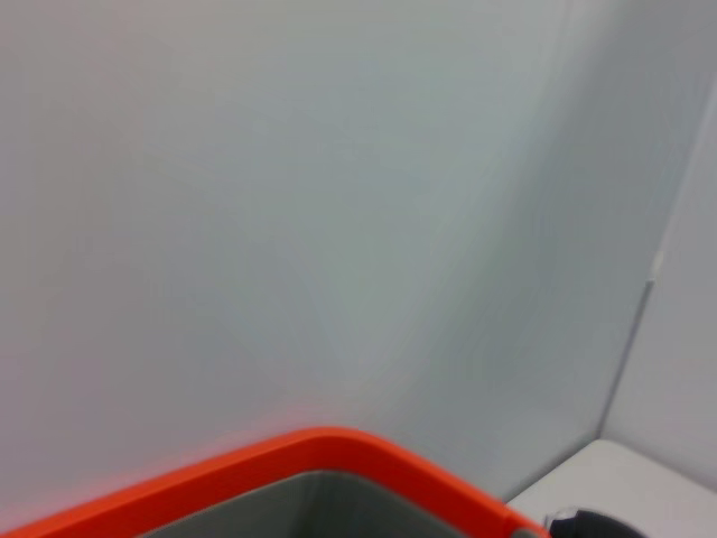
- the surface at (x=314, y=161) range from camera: 337 millimeters
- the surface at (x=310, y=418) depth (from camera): 404 millimeters
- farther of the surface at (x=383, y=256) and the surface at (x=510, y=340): The surface at (x=510, y=340)
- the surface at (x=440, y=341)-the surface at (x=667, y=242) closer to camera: The surface at (x=440, y=341)
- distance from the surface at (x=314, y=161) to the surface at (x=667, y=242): 592 millimeters
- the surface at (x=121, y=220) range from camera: 271 millimeters
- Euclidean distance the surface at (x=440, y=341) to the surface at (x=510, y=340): 111 millimeters
